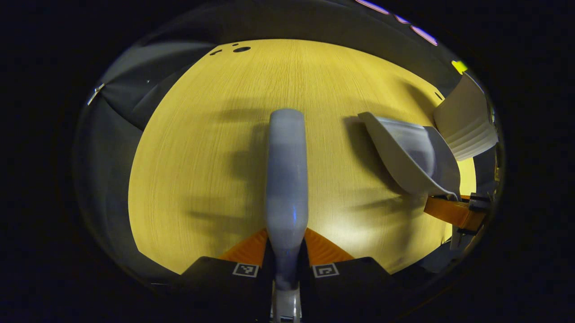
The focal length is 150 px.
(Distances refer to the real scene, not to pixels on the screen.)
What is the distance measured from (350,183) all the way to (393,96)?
27.0cm

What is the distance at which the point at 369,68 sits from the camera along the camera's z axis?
0.837 ft

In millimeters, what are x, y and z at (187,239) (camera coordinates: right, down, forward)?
(-141, 122, 142)

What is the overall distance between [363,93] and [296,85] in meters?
0.133

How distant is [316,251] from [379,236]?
13.6cm

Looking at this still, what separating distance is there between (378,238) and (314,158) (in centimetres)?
16.7

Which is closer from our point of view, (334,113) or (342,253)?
(342,253)

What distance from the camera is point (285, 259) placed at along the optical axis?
0.299ft

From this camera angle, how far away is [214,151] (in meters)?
0.175

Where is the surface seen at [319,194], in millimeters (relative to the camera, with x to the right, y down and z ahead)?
(41, 42, 168)

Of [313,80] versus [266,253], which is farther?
[313,80]

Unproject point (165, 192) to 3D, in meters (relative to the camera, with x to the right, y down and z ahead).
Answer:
(-0.181, 0.048, 0.156)

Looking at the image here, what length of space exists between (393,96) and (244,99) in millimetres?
323

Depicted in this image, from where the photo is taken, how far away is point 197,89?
20.8cm

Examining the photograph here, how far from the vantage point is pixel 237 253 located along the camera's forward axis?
0.084 meters

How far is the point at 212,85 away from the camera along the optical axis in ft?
0.685

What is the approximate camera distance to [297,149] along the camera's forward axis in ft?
0.386

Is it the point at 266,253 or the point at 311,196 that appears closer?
the point at 266,253

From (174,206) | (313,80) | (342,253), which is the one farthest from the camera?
(313,80)

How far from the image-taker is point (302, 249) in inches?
3.83

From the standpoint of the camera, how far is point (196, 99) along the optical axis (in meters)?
0.199

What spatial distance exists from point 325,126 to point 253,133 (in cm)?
9.9

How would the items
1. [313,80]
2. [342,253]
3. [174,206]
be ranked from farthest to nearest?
[313,80] > [174,206] > [342,253]
